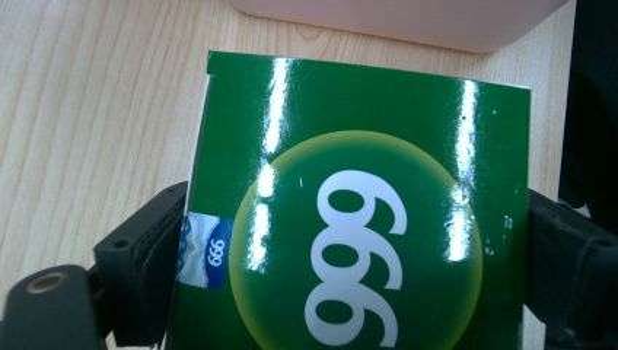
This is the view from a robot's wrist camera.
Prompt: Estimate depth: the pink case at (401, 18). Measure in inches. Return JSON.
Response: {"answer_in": 5.3}

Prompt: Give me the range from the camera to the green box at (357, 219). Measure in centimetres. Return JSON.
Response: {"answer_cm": 7.2}

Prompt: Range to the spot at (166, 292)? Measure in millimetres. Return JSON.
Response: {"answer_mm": 71}

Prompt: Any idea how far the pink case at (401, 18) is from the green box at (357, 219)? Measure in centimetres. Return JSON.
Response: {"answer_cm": 10.4}

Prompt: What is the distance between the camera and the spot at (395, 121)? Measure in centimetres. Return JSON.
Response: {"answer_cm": 7.4}

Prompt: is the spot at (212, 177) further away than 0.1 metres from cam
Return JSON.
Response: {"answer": false}

